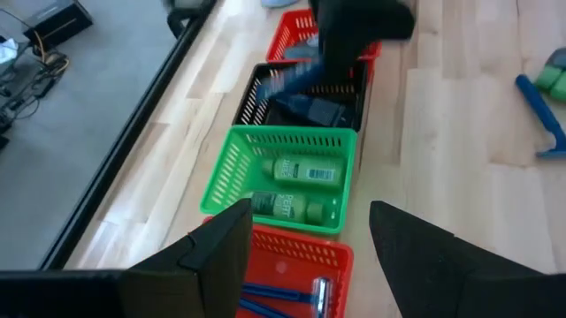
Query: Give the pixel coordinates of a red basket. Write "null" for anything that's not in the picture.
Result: [296, 270]
